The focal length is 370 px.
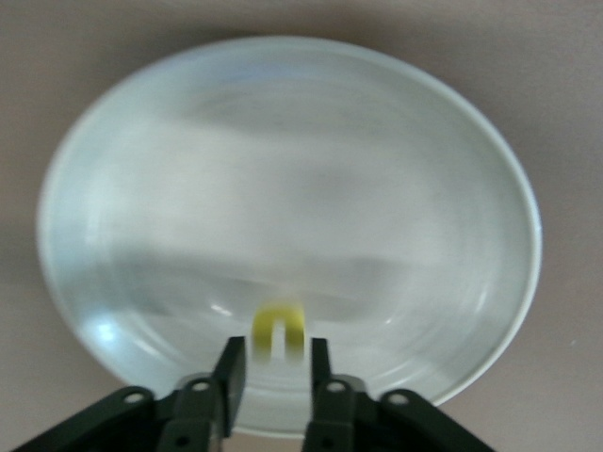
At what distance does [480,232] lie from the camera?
149 millimetres

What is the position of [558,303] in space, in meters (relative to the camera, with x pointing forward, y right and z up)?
(0.181, 0.127, -0.038)

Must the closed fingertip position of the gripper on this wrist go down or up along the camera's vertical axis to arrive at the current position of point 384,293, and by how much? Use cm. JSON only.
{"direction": "up", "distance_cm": 2.8}

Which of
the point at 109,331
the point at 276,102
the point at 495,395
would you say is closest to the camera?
the point at 276,102

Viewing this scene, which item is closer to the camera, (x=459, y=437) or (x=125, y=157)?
(x=459, y=437)

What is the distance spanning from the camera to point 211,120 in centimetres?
13.4

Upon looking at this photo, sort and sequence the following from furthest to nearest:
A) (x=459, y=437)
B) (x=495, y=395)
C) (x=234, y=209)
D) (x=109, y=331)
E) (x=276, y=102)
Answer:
(x=495, y=395)
(x=109, y=331)
(x=234, y=209)
(x=276, y=102)
(x=459, y=437)

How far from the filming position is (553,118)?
13.7 centimetres

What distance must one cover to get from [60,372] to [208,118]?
191 millimetres

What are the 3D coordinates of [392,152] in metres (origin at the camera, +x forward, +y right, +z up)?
(0.140, 0.034, 0.029)

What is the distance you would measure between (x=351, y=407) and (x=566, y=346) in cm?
15.4

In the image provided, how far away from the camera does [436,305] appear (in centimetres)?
17.4

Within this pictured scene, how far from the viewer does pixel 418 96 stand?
118 millimetres

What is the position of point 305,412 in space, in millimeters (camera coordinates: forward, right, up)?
(205, 1, -105)

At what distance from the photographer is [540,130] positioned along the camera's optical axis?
139mm

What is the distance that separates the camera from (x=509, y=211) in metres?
0.137

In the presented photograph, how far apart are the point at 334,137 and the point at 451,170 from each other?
0.047 metres

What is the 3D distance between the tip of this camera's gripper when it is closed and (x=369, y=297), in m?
0.052

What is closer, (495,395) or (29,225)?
(29,225)

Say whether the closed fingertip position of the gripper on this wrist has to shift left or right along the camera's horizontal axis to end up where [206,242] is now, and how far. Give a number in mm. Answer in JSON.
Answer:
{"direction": "left", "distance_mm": 33}

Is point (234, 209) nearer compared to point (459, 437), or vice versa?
point (459, 437)

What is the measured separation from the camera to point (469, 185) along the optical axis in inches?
5.47

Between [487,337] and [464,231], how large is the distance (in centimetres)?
5.3

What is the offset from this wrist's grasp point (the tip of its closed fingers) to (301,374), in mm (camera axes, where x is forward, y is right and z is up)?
(38, 9, -22)

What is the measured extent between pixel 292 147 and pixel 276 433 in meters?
0.154

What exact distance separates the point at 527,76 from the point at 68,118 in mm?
174

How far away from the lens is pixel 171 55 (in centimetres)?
13.0
